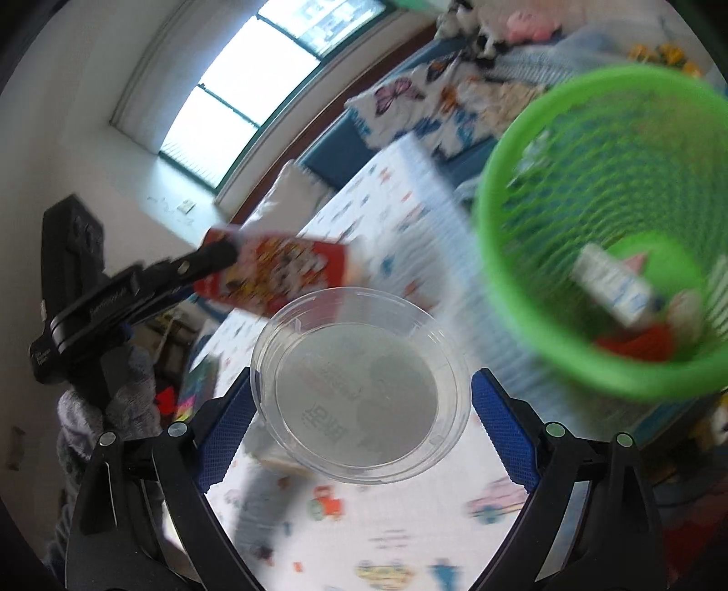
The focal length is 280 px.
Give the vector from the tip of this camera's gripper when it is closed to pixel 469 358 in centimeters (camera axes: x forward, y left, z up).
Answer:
(5.1, -7.0, -0.8)

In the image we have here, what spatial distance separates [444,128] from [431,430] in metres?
1.058

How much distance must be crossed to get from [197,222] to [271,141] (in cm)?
78.3

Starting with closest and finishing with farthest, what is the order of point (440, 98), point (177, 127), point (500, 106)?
1. point (500, 106)
2. point (440, 98)
3. point (177, 127)

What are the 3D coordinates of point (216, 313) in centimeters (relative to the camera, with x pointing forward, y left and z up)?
(167.8, 100.2, -13.7)

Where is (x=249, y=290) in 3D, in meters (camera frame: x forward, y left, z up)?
(0.183, 0.082, 0.002)

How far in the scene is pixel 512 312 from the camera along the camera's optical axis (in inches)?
6.11

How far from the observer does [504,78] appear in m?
0.746

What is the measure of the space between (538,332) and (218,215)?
2283mm

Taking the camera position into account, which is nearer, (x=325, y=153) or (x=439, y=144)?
(x=439, y=144)

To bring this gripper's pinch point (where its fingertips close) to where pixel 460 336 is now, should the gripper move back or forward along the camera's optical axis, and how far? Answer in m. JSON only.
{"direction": "forward", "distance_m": 0.067}

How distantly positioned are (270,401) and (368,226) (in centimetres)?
32.1

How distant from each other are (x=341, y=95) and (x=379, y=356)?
157.5cm

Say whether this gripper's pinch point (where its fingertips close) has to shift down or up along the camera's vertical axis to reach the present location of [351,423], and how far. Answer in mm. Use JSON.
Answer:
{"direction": "down", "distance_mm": 19}

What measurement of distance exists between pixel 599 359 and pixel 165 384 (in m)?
1.994

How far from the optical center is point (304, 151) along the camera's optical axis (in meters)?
1.349

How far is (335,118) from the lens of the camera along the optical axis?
1319mm

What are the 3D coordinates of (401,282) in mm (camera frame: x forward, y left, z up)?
(276, -35, 10)

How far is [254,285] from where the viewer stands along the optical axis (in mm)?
182

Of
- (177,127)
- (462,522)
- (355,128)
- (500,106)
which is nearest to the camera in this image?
(462,522)

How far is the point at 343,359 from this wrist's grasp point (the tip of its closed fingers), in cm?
1.8

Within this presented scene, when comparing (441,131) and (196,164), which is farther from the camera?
(196,164)

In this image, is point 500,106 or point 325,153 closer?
point 500,106

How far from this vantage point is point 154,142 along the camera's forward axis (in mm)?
1540

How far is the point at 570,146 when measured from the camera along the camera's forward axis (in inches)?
7.94

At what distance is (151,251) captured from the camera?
1523mm

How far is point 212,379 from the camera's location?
0.577m
